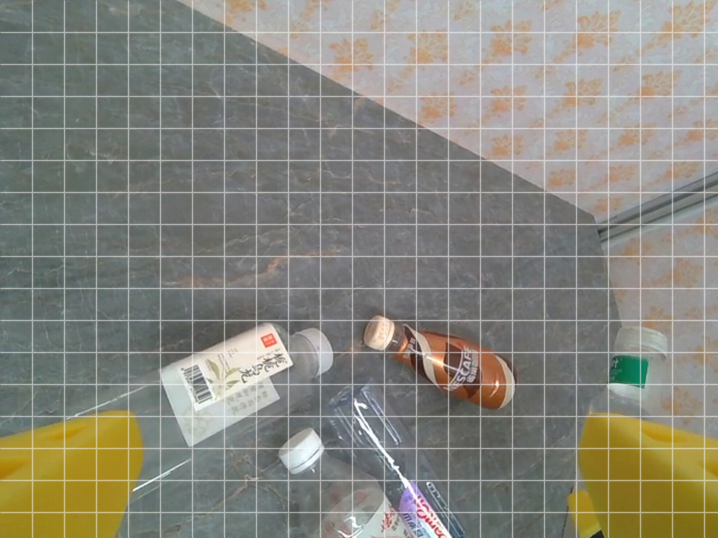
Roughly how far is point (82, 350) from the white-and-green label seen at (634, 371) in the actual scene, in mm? About 448 mm.
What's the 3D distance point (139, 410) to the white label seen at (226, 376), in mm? Around 70 mm, point to point.
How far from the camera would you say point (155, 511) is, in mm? Estimated at 298 mm.
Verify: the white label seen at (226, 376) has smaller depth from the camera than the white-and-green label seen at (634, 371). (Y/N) Y
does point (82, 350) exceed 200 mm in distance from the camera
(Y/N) Y
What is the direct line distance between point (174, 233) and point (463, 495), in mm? Best guess: 379 mm.
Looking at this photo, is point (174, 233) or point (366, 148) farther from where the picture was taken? Point (366, 148), by depth.
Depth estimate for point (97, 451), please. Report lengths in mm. The depth is 80 mm.
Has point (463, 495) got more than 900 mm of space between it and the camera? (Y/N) N
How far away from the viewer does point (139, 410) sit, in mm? The depth is 313 mm.
